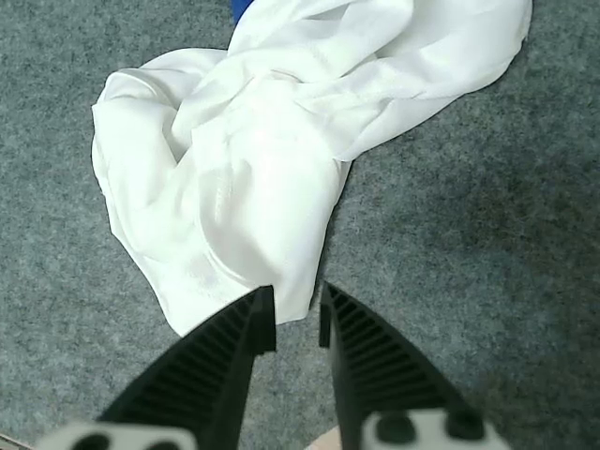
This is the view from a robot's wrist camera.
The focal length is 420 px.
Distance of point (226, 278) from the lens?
199 mm
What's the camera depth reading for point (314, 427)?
237 mm
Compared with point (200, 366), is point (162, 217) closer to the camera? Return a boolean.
false
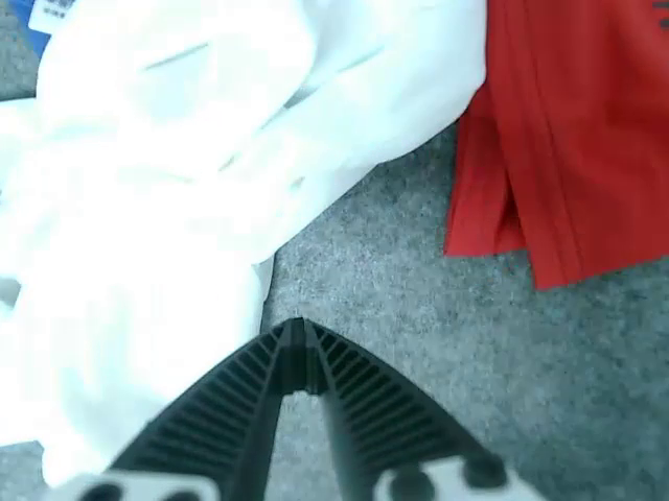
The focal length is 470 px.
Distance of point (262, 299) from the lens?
184 mm
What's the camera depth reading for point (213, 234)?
147 mm
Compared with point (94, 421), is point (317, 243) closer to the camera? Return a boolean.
false
